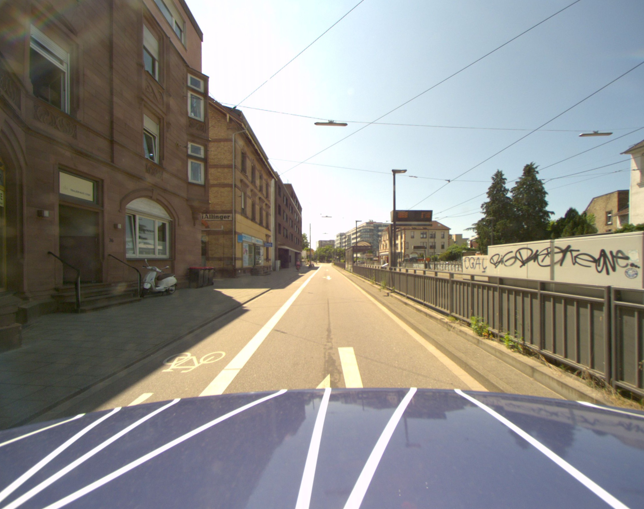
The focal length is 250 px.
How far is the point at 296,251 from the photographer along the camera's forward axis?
6483 centimetres

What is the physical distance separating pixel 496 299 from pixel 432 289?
2.29 m

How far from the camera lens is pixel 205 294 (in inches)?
462

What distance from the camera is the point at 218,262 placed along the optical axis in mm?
20475

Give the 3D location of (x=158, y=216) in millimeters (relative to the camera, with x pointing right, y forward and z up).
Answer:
(-7136, 11249, 1631)

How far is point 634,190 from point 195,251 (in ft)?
108

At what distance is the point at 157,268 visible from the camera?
11.1 meters

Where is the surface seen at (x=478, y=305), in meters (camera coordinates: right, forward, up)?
(2.52, 3.97, -0.82)

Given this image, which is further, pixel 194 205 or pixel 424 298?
pixel 194 205

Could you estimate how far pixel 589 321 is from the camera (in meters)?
2.29

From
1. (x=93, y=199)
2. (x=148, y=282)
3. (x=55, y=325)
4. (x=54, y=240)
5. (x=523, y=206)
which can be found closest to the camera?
(x=55, y=325)

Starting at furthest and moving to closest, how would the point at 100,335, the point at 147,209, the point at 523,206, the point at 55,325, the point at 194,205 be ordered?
the point at 523,206 > the point at 194,205 > the point at 147,209 > the point at 55,325 > the point at 100,335

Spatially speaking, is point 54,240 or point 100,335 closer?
point 100,335

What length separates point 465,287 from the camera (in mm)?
4565

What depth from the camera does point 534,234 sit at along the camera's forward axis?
3788 cm

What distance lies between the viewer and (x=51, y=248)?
6768 mm

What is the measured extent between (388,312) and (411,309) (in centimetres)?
63

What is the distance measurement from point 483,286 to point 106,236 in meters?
10.6

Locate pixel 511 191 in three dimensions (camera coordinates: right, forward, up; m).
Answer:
(30.45, 40.05, 10.11)

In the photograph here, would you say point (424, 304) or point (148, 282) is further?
point (148, 282)

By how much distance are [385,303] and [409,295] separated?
1.04 metres

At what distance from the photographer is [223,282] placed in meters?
18.2

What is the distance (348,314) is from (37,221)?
8.21 metres
